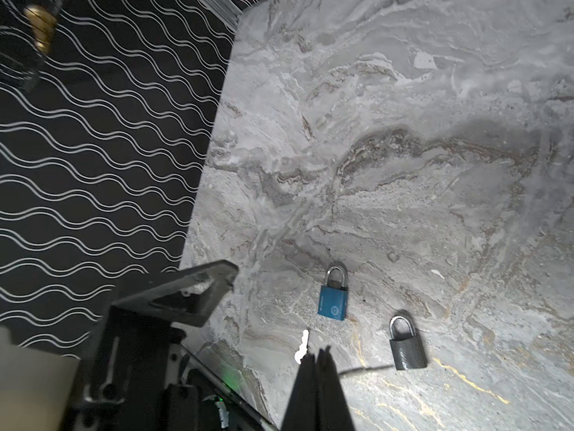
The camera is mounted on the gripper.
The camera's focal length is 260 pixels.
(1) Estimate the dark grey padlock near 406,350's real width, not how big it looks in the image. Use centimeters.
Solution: I'd estimate 3.3 centimeters.
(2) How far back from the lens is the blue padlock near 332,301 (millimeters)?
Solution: 328 millimeters.
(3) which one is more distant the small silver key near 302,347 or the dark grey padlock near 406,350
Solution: It would be the small silver key.
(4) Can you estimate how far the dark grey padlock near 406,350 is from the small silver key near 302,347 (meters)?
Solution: Just about 0.146 meters.
